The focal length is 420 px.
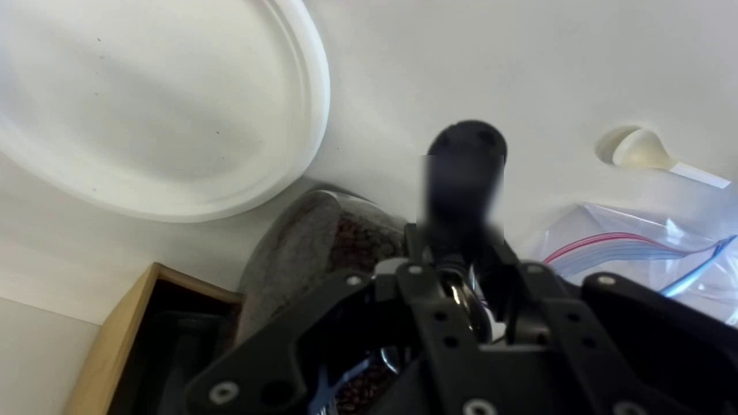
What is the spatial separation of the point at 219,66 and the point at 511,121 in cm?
21.1

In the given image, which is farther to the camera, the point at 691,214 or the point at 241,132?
the point at 691,214

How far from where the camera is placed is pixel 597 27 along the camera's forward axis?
27.8cm

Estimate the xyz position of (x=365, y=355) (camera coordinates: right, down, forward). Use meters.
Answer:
(-0.002, 0.042, 0.122)

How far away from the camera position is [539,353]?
93 mm

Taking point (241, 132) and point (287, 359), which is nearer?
point (287, 359)

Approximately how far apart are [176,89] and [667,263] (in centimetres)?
48.0

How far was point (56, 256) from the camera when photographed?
367mm

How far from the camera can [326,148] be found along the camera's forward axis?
32.2 centimetres

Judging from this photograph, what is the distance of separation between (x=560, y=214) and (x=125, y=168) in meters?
0.365

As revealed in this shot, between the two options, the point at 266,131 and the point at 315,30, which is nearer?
the point at 315,30

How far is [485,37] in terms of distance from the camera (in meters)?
0.276

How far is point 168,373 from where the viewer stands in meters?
0.379

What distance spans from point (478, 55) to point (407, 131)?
0.071 metres

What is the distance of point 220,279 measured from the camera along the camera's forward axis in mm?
407

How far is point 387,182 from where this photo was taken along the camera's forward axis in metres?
0.349

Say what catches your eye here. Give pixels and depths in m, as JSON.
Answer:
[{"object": "spoon", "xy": [465, 173], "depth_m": 0.162}]

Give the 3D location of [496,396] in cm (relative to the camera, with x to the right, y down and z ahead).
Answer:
(2.1, 3.2, 7.2)
